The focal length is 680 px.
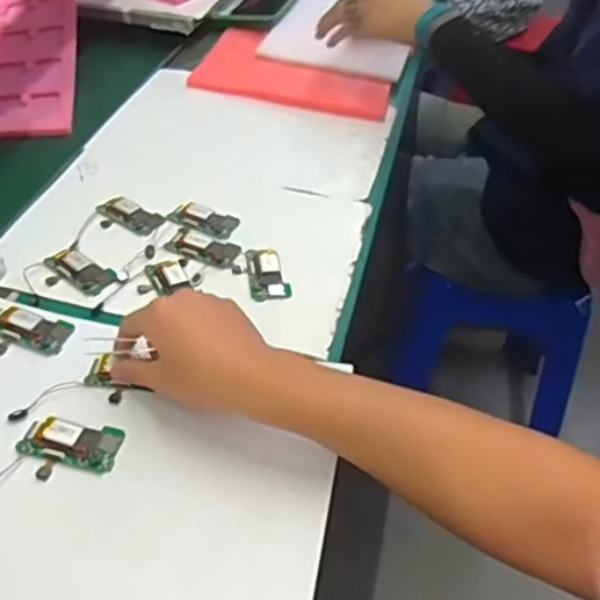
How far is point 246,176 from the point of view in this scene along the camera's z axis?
785 millimetres

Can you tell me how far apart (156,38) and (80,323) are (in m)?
0.62

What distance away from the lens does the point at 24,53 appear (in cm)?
96.0

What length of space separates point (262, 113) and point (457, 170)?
0.33m

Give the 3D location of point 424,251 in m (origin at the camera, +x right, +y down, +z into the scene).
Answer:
(0.199, -0.079, 1.098)

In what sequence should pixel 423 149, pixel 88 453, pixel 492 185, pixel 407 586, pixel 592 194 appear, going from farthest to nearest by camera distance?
1. pixel 407 586
2. pixel 423 149
3. pixel 492 185
4. pixel 592 194
5. pixel 88 453

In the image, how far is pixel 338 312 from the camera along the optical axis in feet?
2.06

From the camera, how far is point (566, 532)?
1.348ft

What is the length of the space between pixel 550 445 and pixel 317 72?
0.71 m

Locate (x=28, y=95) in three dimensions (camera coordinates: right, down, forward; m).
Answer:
(-0.370, -0.279, 0.898)

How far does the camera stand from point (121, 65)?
3.314 ft

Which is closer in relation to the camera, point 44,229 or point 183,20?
point 44,229

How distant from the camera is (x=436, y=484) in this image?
447 millimetres

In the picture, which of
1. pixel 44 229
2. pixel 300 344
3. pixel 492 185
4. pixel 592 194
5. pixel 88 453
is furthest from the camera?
pixel 492 185

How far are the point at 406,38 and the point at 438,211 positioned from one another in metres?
0.26

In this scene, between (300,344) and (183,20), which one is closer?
(300,344)

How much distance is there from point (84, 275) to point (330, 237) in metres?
0.25

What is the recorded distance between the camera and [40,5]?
1.03 meters

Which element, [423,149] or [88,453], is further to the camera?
[423,149]

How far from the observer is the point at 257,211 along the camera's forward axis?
73.6 centimetres

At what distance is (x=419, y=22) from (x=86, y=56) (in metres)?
0.50

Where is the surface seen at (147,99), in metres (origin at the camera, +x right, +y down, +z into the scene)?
(-0.204, -0.270, 0.892)

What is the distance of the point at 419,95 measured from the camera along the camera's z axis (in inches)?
43.72
